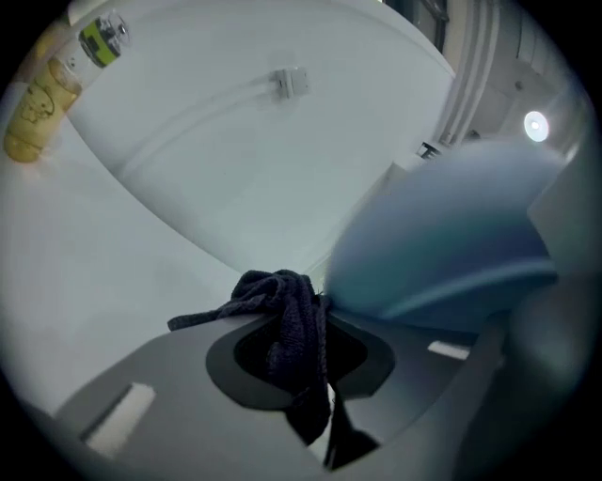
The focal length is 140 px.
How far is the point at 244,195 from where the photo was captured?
1.600 ft

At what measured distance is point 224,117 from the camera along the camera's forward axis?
0.886 ft

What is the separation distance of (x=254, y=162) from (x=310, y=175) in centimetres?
30.5

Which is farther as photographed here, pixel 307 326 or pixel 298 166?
pixel 298 166

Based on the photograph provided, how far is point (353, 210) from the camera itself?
4.676 ft

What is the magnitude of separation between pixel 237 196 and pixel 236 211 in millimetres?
66

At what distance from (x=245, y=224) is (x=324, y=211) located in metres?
0.604

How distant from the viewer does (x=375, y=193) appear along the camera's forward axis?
1.506m

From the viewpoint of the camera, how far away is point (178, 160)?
26.7 centimetres

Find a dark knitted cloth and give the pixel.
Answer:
(283, 304)

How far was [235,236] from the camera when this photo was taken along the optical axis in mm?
601

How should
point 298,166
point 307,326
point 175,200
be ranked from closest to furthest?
point 307,326
point 175,200
point 298,166

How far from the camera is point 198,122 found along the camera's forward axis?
0.781 feet

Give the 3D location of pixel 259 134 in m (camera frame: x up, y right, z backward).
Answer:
(0.311, -0.113, -0.365)

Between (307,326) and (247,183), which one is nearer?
(307,326)

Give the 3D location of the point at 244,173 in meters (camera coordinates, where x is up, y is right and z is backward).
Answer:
(0.212, -0.172, -0.427)

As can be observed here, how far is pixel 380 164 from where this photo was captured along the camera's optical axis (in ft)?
3.497

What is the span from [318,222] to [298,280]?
39.32 inches
